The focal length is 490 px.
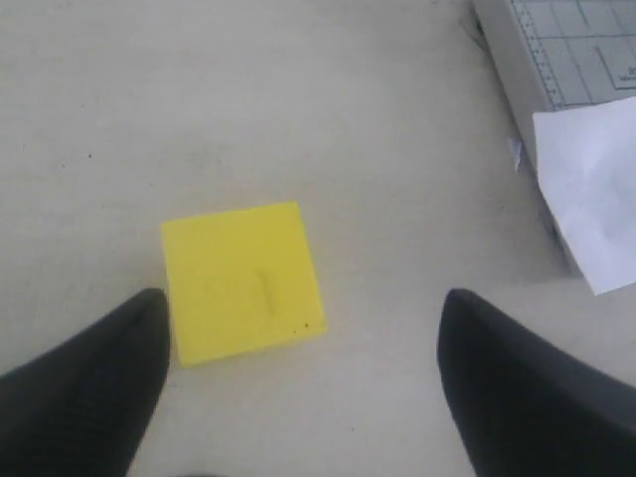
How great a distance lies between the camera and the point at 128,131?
28.6 cm

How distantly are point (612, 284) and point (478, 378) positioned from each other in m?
0.20

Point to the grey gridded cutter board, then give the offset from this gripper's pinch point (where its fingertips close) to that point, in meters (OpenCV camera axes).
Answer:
(586, 51), offset (0.173, -0.139, 0.200)

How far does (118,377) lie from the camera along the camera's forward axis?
0.08m

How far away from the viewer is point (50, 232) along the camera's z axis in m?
0.26

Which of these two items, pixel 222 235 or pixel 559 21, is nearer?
pixel 222 235

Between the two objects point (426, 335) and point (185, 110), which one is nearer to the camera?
point (426, 335)

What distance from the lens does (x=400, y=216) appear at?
0.29 metres

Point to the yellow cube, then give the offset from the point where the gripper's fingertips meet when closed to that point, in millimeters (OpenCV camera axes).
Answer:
(243, 279), offset (-32, -6, 82)

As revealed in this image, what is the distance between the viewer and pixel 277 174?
0.29 m

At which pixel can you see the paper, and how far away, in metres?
[591, 190], 0.275 metres

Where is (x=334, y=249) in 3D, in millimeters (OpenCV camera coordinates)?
(10, 19, 279)

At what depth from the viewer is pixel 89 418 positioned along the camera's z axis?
70 millimetres

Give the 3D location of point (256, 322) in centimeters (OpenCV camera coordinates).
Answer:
(-2.4, 4.3, 19.6)

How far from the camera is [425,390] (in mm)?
258

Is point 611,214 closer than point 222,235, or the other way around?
point 222,235

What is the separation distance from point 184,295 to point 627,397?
15.9cm

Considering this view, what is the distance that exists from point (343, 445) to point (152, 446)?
0.17 metres

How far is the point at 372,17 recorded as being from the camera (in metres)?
0.35

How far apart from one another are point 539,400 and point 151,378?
69 mm
